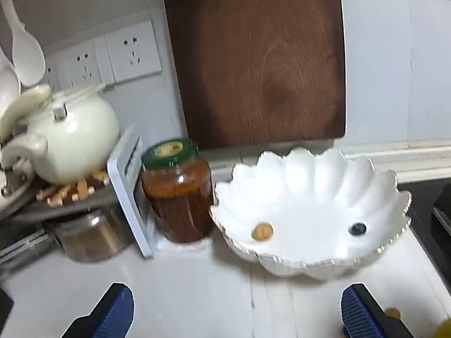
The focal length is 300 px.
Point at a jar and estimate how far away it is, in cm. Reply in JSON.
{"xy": [177, 177], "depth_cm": 39.9}
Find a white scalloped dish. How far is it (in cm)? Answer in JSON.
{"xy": [333, 212], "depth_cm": 46.7}
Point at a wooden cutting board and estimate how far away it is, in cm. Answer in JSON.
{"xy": [252, 4], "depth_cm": 37.0}
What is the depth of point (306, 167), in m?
0.52
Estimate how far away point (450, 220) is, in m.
0.37
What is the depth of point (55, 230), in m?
0.40
